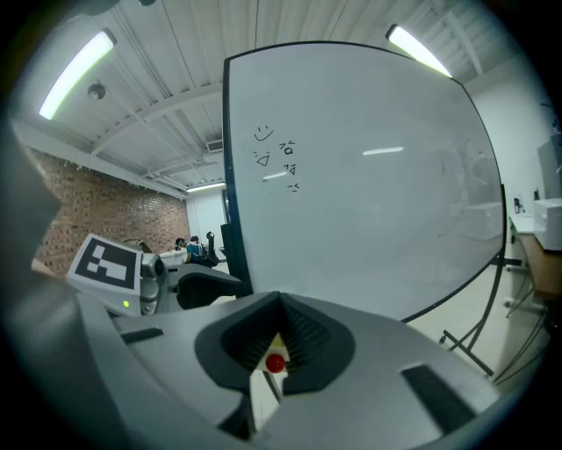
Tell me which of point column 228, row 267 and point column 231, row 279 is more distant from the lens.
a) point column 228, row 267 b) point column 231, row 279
a
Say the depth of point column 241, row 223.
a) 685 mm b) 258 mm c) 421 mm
b
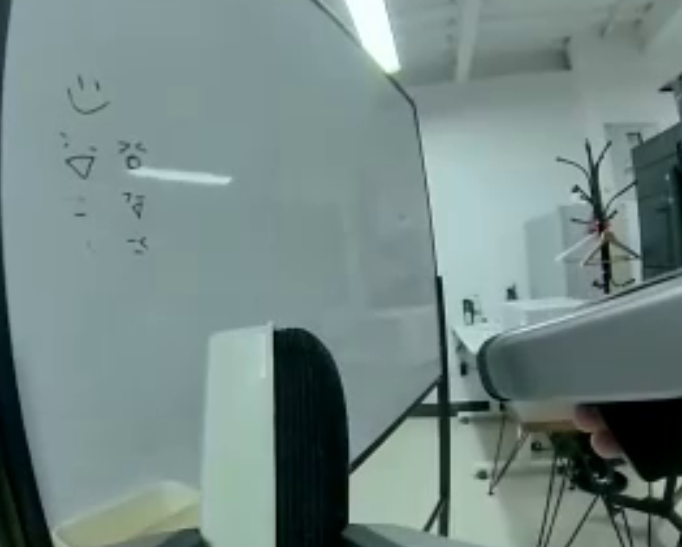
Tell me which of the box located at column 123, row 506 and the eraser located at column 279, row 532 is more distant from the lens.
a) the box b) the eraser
a
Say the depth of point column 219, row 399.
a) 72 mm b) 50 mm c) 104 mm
c
